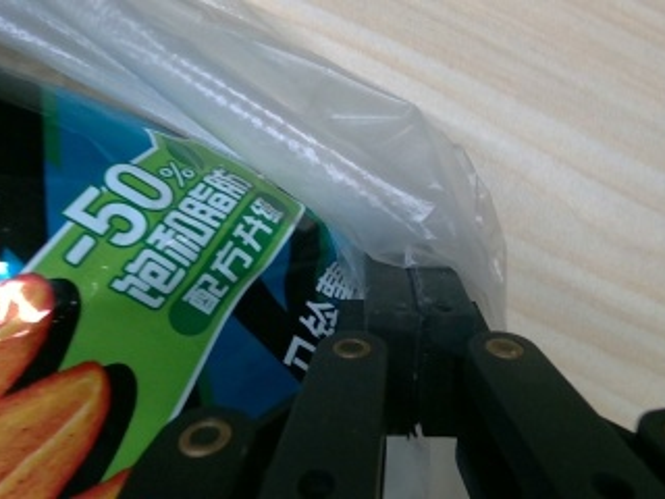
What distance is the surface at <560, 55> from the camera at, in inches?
It's roughly 5.0in from the lens.
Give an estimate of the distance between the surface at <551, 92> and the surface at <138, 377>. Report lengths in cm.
About 12.7cm.
